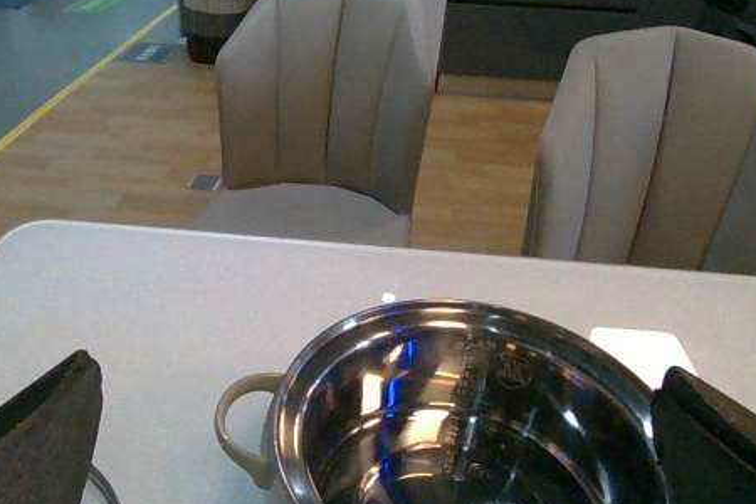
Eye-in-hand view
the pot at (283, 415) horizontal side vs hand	Left
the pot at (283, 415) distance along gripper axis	8.1 inches
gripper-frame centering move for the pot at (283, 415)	1.0 inches to the left, 8.2 inches down
